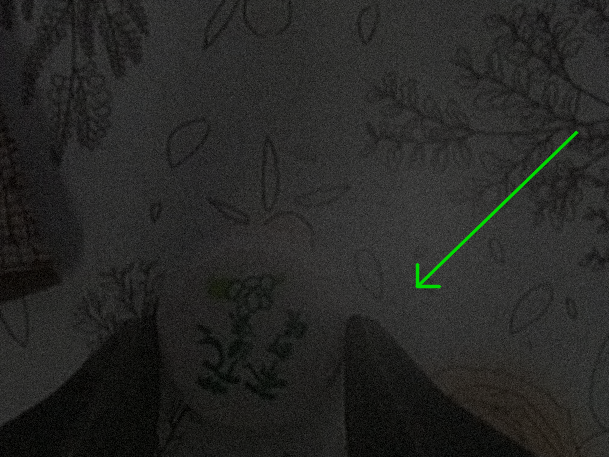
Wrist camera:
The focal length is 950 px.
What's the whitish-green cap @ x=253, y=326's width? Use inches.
1
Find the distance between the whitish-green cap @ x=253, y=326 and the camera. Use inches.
6
